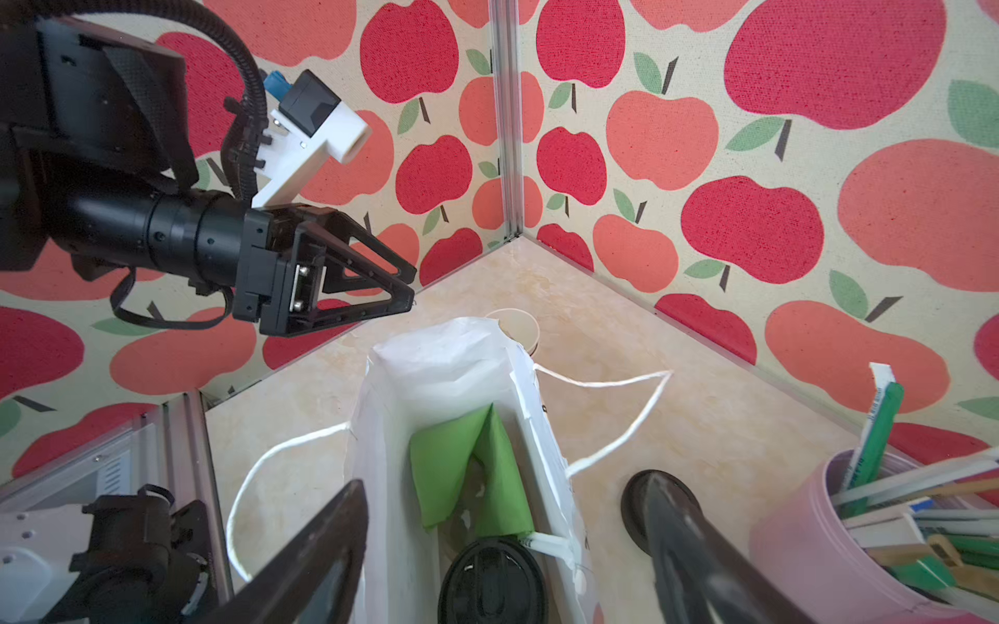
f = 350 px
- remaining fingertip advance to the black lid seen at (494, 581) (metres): 0.094
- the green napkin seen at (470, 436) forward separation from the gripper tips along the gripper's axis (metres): 0.189
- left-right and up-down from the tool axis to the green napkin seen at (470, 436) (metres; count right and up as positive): -0.034, -0.177
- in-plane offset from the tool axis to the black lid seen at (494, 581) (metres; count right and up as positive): -0.007, -0.225
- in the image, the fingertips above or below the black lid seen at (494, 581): above
